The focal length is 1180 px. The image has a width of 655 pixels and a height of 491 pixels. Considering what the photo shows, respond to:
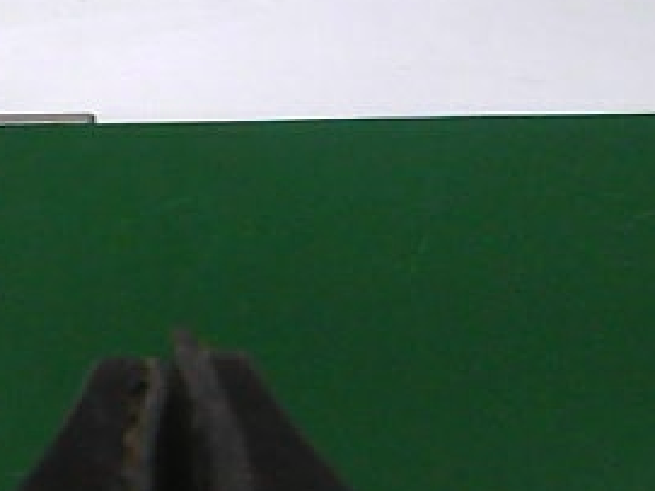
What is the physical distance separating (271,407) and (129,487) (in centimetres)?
1.9

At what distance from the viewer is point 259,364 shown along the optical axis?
0.344 m

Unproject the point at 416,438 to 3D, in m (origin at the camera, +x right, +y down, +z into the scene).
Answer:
(0.024, 0.052, 0.333)

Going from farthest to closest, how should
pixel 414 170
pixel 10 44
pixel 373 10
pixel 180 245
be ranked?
pixel 373 10
pixel 10 44
pixel 414 170
pixel 180 245

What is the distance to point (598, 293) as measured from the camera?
0.373 meters

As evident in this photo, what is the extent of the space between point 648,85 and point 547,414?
0.788 ft

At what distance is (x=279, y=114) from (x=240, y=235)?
144 mm

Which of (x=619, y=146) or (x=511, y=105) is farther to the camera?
(x=511, y=105)

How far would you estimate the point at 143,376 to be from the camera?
0.111m

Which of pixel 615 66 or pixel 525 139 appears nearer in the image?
pixel 525 139

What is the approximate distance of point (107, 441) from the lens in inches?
3.84

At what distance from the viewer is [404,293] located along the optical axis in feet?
1.197

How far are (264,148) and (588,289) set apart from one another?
0.111 metres

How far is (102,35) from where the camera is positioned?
52.8 centimetres

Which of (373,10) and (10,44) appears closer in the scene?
(10,44)

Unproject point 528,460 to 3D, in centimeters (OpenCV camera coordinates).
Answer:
(5.2, 5.7, 33.3)

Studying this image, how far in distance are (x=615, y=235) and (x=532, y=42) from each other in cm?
18.5

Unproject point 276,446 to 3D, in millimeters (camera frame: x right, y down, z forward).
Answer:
(-4, 16, 99)

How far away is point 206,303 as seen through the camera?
0.355m

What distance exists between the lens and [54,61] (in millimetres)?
514

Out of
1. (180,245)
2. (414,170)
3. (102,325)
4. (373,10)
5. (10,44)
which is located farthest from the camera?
(373,10)

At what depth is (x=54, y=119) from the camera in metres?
0.396

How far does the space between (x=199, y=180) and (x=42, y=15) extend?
191 mm
